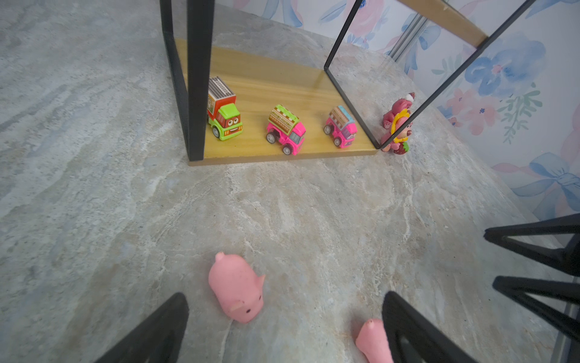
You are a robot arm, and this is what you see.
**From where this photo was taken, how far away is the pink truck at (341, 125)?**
about 0.283 m

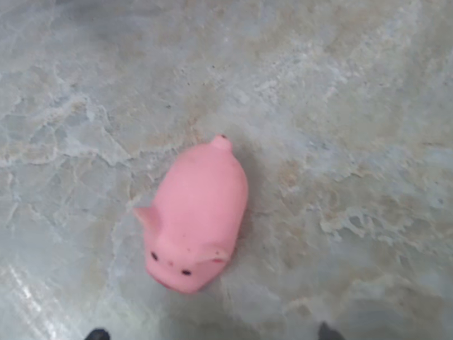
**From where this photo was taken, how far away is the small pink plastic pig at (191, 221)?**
about 0.118 m

